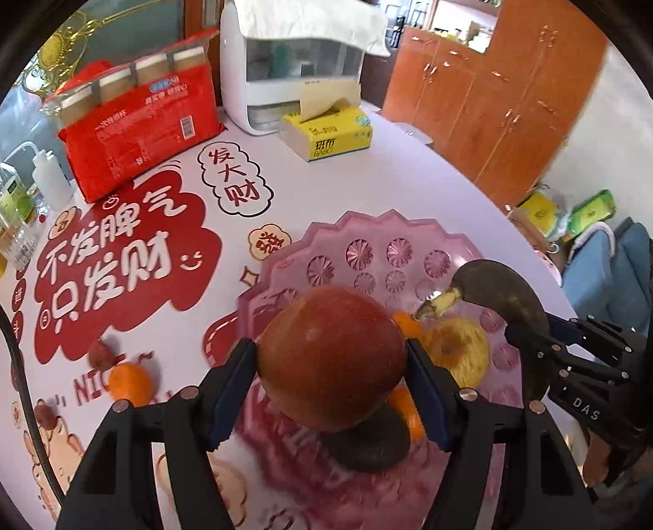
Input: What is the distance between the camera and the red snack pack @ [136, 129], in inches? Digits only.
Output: 10.7
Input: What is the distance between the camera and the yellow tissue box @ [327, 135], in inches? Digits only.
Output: 14.1
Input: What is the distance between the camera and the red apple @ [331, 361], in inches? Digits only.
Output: 3.5
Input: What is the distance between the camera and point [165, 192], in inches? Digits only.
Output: 12.4
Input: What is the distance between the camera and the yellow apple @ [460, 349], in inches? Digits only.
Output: 6.9
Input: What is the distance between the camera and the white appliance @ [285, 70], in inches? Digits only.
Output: 13.2
